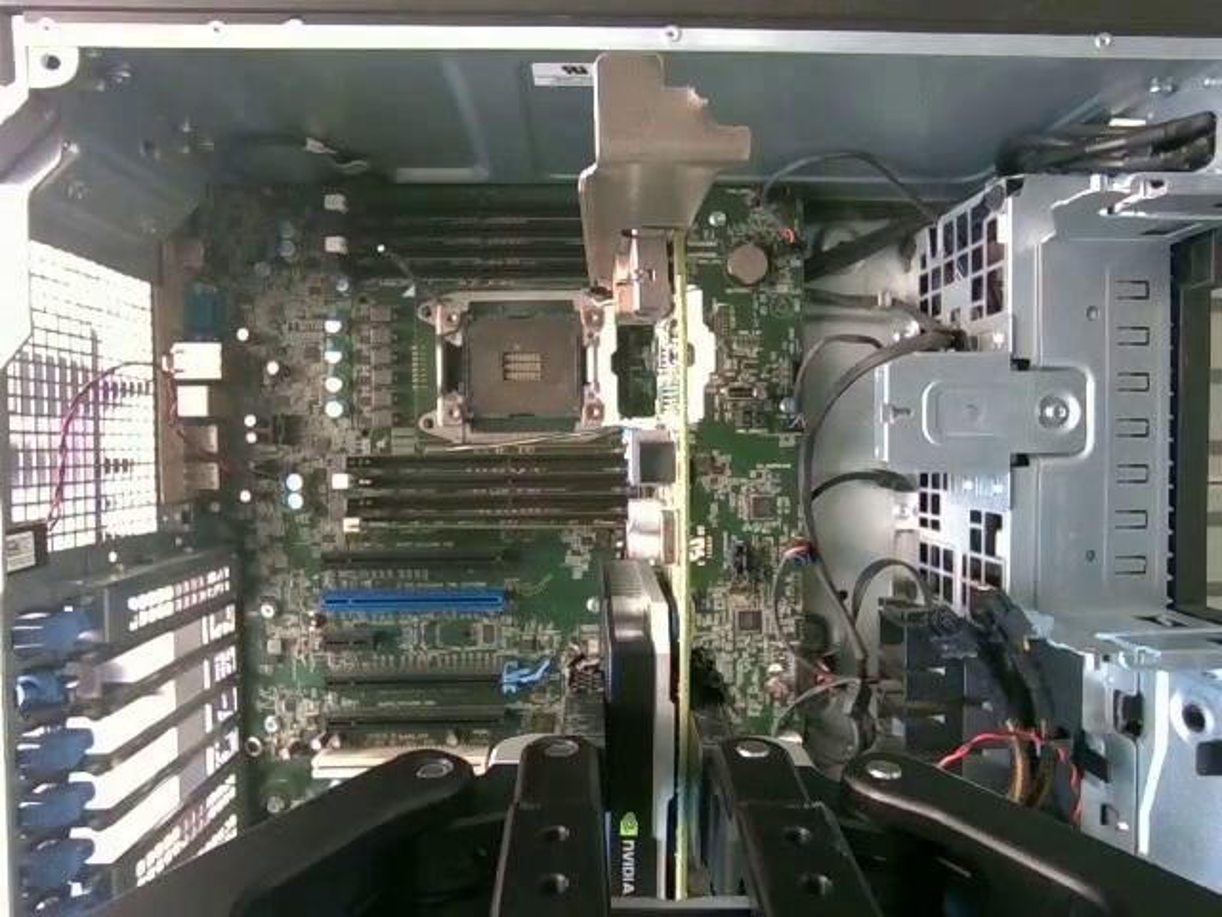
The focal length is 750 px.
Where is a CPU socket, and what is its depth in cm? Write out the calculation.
Location: (520, 362)
Edges: (438, 366), (596, 366)
Apparent size = 596 - 438 = 158 px
Real size ≈ 7.9 cm
Distance = focal length * real size / apparent size = 750 * 7.9 / 158 = 37.5 cm
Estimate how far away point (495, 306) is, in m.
0.377
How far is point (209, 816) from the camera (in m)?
0.341
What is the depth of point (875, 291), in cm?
40.3
